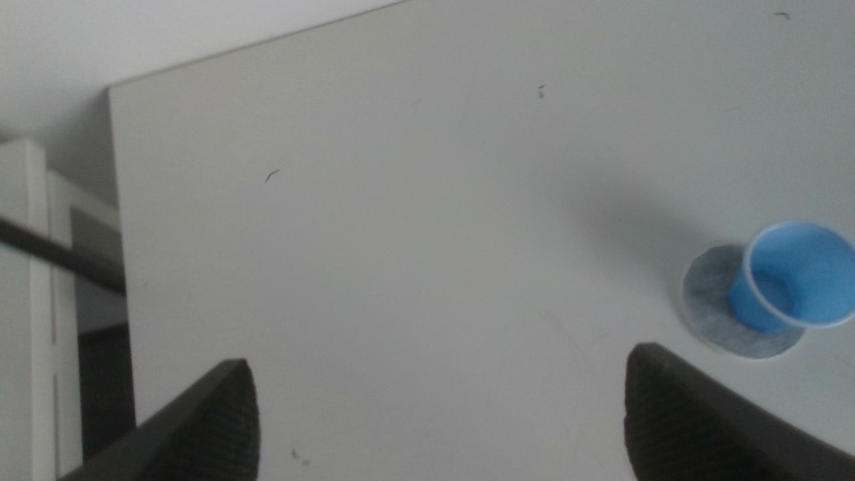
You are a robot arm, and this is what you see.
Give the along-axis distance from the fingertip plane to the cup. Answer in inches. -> Around 11.1 inches.
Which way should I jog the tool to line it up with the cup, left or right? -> Right.
